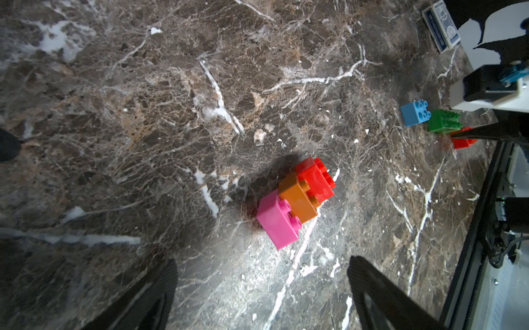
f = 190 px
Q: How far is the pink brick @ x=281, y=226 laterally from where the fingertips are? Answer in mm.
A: 17 mm right
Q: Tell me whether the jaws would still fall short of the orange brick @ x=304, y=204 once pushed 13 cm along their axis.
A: no
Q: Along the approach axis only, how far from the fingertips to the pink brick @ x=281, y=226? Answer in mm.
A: about 42 mm
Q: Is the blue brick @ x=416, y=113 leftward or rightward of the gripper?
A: right
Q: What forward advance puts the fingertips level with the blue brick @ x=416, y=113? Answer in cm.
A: about 21.6 cm
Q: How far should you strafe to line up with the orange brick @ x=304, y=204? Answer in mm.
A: 36 mm right
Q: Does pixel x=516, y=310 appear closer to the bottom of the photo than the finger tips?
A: yes
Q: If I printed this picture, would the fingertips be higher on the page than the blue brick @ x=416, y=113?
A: no
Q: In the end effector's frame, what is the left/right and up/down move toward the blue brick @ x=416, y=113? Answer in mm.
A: 236 mm right, 20 mm up
